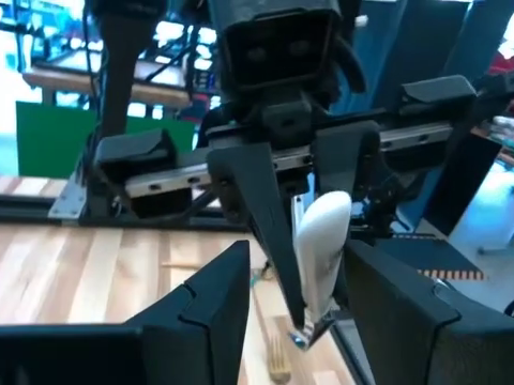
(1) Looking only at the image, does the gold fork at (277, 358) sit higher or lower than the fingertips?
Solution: lower
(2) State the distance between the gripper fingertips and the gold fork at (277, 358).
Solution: 39.7 cm
